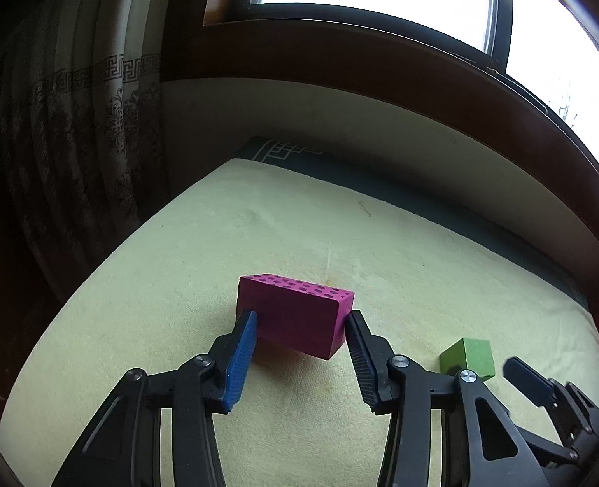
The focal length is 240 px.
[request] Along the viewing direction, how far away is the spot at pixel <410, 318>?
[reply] It's about 0.160m away.
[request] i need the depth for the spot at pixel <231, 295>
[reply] I'd estimate 0.157m.
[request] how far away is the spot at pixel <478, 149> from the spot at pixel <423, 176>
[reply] Best guess: 0.106m.
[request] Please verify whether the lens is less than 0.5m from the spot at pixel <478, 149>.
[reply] yes
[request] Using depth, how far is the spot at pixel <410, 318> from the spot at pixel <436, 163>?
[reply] 0.263m or so.
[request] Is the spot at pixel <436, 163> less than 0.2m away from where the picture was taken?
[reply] no
